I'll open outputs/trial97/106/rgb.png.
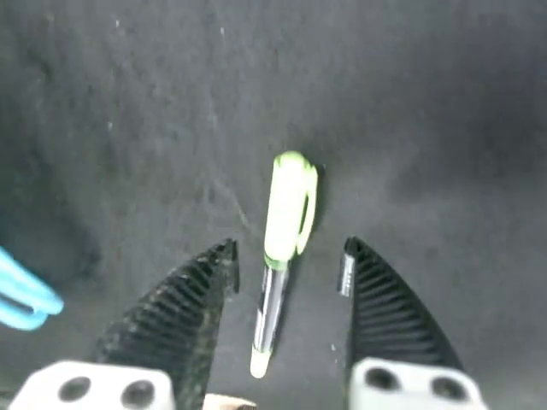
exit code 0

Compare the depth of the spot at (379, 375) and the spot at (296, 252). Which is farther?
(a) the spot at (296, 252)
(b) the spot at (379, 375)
(a)
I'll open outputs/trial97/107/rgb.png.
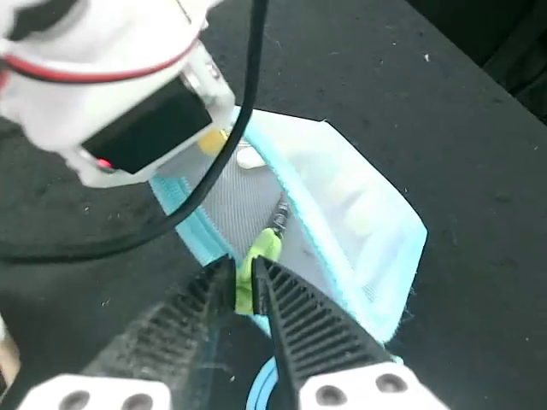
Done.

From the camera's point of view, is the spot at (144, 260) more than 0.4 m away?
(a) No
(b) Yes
(a)
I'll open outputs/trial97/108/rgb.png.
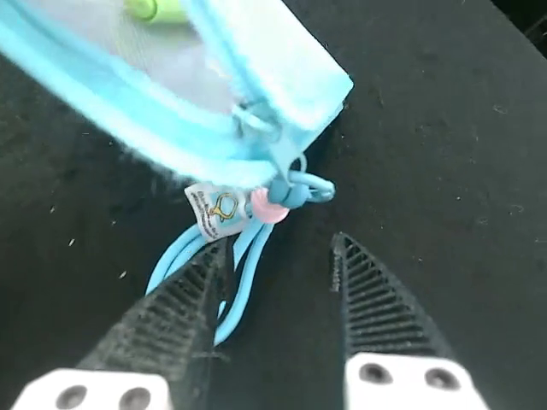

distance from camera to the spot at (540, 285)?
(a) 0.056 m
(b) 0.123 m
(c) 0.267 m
(c)
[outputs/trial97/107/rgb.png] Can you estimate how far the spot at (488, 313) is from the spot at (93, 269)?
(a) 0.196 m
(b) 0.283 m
(b)
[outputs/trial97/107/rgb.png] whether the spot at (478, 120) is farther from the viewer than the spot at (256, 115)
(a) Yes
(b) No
(a)
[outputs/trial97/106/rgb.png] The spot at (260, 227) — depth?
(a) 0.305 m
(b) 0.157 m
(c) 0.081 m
(b)
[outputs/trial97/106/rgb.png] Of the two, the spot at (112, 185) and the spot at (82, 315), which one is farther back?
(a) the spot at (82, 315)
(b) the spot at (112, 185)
(a)
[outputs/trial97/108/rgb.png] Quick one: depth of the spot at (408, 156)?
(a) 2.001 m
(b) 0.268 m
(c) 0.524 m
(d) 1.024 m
(b)
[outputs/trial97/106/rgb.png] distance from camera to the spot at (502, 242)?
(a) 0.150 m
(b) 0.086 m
(a)
